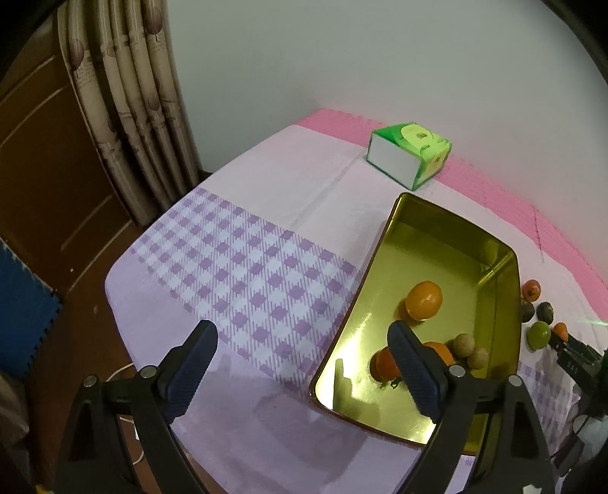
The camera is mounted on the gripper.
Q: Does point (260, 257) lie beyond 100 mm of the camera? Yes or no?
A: yes
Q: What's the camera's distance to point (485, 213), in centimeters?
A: roughly 30.5 cm
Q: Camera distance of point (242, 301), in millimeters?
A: roughly 215 mm
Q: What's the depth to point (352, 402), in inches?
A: roughly 6.5 in
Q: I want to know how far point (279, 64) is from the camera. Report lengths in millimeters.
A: roughly 454 mm
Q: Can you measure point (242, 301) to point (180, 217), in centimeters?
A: roughly 15.4 cm
